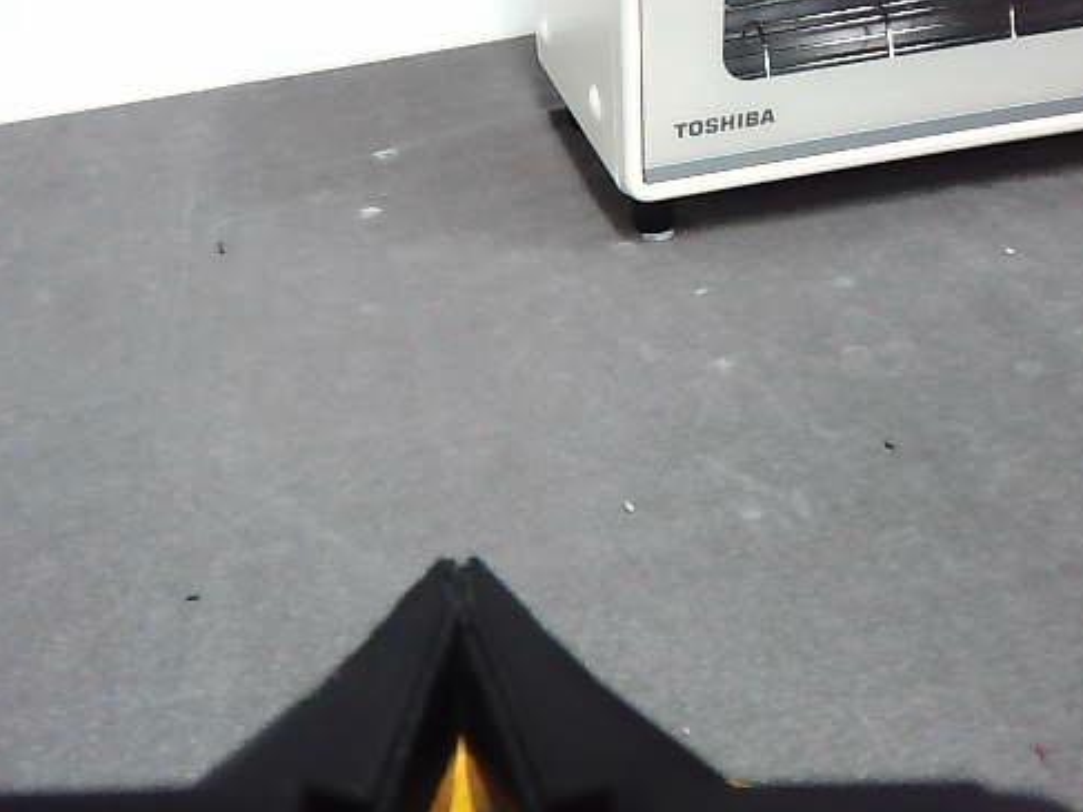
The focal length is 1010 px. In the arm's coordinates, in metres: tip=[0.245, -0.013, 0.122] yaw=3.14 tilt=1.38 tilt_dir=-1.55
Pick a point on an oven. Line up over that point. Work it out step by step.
Oven: at (841, 21)
Where the gripper would land: below the picture
Offset right in the picture ≈ 0.148 m
Offset up in the picture ≈ 0.317 m
Picture right, in the arm's axes = (cos(yaw), sin(yaw)) = (cos(3.14), sin(3.14)) = (-1.000, 0.002)
Picture up, in the arm's axes = (-sin(yaw), cos(yaw)) = (-0.002, -1.000)
Move = offset right × picture right + offset up × picture up = 0.148 × (-1.000, 0.002) + 0.317 × (-0.002, -1.000) = (-0.149, -0.317) m
Target = tip + move = (0.245, -0.013) + (-0.149, -0.317) = (0.096, -0.330) m
Length of the move = √((-0.149)² + (-0.317)²) = 0.350 m
Already lined up (within 0.02 m)? 0.350 ≥ 0.02, so no
